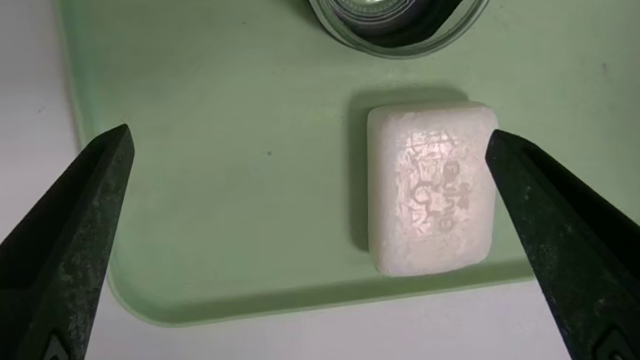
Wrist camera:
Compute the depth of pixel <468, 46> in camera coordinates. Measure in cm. 24.8 cm
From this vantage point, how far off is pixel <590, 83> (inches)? 10.6 in
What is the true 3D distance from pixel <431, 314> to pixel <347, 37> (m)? 0.181 m
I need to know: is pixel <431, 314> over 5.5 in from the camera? yes
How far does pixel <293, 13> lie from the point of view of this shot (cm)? 22.5 cm
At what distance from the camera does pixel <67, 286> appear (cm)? 7.8 cm
